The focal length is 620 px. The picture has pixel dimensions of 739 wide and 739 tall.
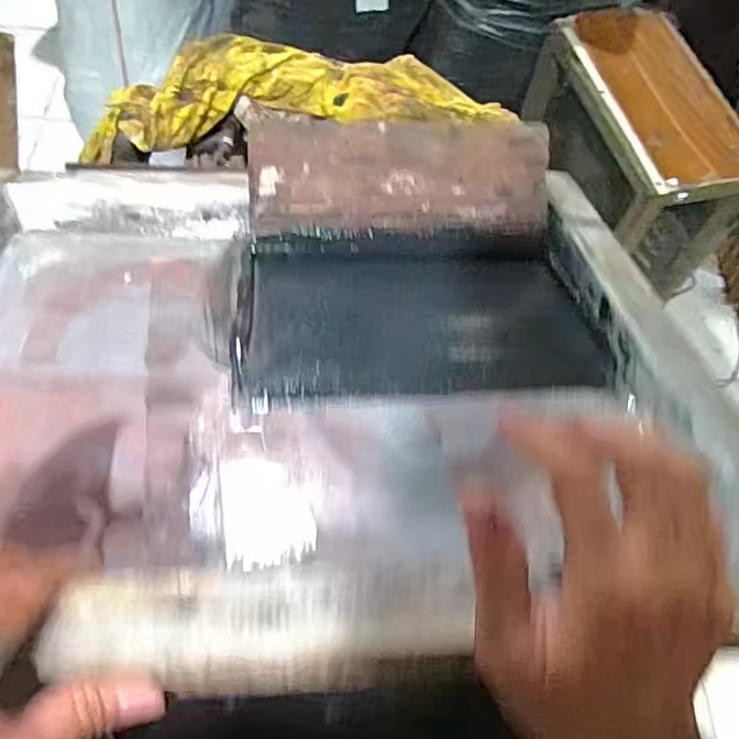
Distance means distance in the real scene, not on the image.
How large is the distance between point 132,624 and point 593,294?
401 millimetres

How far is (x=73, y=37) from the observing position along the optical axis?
4.592ft

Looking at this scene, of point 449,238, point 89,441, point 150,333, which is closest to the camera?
point 89,441

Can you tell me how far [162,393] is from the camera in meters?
0.422

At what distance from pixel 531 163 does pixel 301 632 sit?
0.458 metres

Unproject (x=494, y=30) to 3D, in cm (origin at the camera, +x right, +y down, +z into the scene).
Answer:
(26.3, -71.5, 130.4)

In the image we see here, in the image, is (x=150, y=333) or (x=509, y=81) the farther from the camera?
(x=509, y=81)

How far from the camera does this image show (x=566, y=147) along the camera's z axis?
1.365 m

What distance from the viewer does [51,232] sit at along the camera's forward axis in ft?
1.923

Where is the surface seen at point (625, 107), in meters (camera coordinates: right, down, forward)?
(0.472, -0.484, 1.142)

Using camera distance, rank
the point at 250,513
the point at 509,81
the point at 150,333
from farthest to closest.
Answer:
the point at 509,81 > the point at 150,333 > the point at 250,513

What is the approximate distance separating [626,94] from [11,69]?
184.3 centimetres

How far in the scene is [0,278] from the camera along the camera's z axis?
1.707ft

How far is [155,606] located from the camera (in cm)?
27.0

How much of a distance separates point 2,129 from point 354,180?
5.724 ft

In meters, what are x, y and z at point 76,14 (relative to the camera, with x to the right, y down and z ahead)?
(-0.640, -0.774, 1.351)

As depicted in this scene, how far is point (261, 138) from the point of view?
0.545 meters

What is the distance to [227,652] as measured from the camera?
0.262 metres

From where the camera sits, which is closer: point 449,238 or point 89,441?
point 89,441

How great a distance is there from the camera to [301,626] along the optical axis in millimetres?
270

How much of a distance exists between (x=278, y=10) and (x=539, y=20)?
530mm

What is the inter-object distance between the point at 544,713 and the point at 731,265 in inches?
66.34
